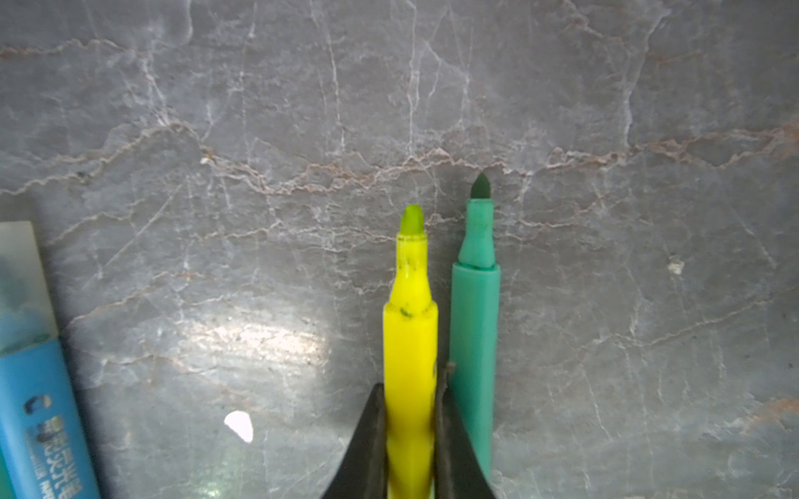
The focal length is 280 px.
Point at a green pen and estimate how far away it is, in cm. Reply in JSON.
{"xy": [475, 269], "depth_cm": 8.4}
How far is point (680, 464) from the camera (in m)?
0.112
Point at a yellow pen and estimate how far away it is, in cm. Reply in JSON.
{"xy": [412, 309], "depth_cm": 7.3}
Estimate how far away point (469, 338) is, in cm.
8.7
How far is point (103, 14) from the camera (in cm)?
8.0
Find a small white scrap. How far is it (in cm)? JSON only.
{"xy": [237, 420], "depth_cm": 10.0}
